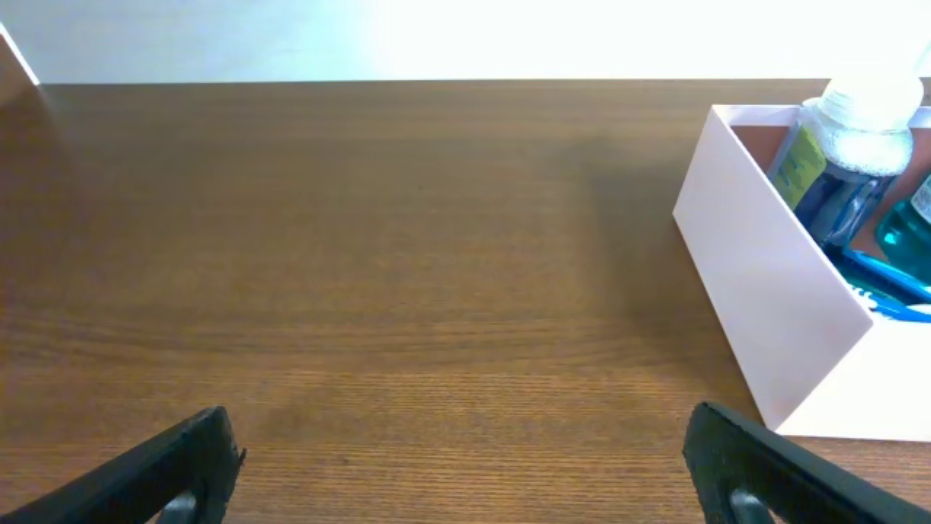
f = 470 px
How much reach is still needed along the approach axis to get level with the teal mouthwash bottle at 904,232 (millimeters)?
237 millimeters
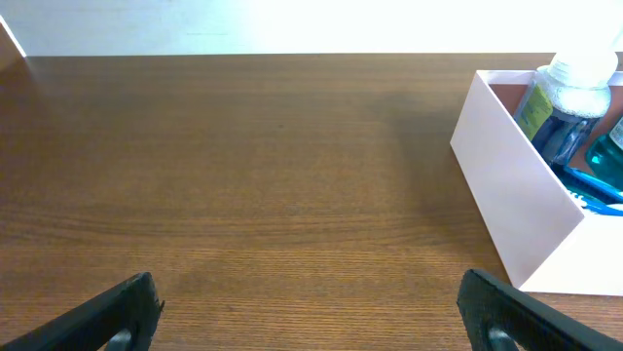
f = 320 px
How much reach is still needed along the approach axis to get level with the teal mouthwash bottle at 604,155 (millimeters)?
237 millimeters
